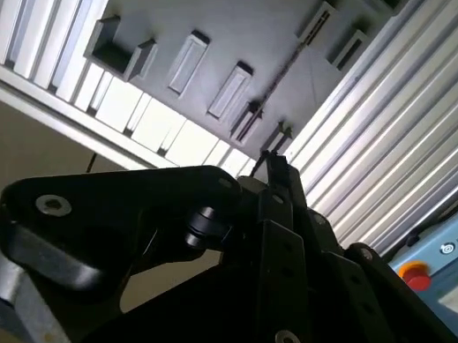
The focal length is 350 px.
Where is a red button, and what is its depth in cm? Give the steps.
Pixel: (416, 278)
Opposite edges: (410, 268), (424, 290)
Size in pixels = sqrt((424 - 410)**2 + (290 - 268)**2) = 26 px
True size ~ 2.9 cm
Distance = focal length * true size / size in pixels = 350 * 2.9 / 26 = 39.0 cm
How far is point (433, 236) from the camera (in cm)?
38.8
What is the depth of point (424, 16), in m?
0.307
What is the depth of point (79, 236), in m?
0.070
